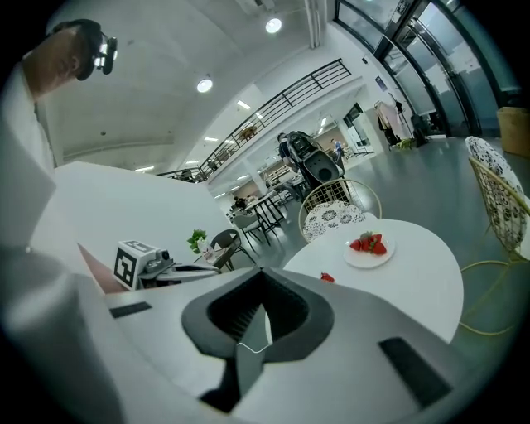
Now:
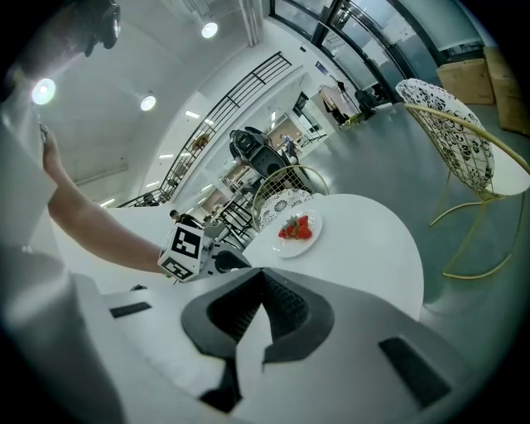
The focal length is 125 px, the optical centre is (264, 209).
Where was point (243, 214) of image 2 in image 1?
[274, 211]
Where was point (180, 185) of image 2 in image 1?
[219, 169]
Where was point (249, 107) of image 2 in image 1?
[302, 108]
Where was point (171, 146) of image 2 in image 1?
[217, 131]
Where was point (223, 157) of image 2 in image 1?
[266, 152]
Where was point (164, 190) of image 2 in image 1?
[203, 170]
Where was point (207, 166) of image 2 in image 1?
[249, 157]
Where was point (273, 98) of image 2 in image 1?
[328, 104]
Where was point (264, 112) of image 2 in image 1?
[315, 116]
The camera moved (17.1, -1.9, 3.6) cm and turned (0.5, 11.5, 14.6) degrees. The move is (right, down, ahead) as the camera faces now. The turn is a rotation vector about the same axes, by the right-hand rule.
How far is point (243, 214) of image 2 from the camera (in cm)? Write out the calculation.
In image 1: (274, 211)
Lens distortion: small
Corrected for the turn = (274, 211) rotated by (-0.5, -11.5, -14.6) degrees = (249, 213)
Shift in x = 249 − 243 = 6 px, too small to triangulate
Depth ≈ 318.5 cm
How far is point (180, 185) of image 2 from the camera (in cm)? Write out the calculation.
In image 1: (219, 169)
Lens distortion: too large to triangulate
Depth ≈ 452.8 cm
